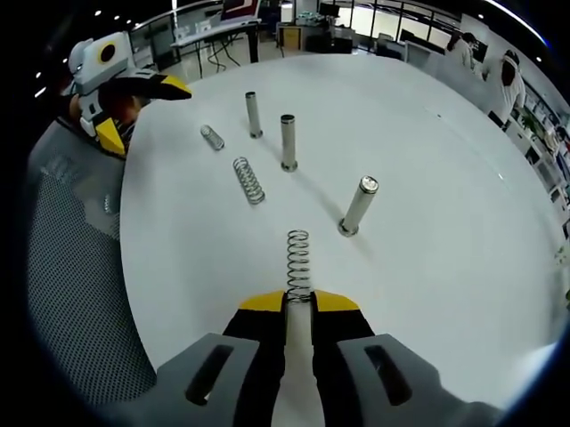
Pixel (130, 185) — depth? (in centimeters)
18.6 centimeters
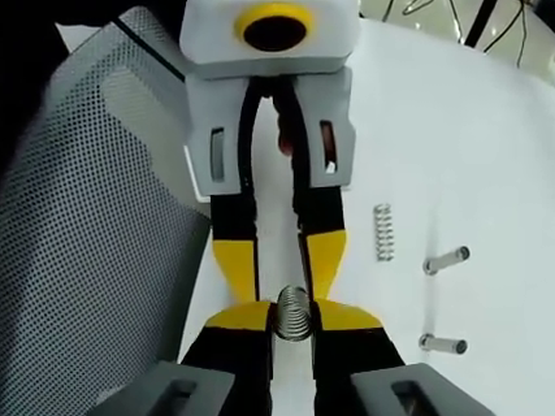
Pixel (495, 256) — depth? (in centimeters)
22.1 centimeters
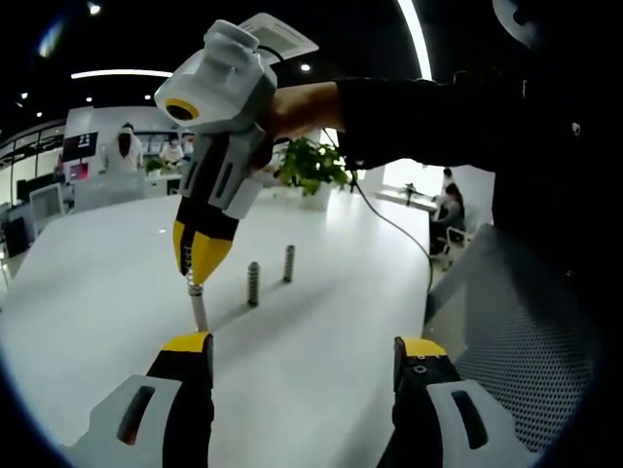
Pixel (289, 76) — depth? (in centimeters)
307.1 centimeters
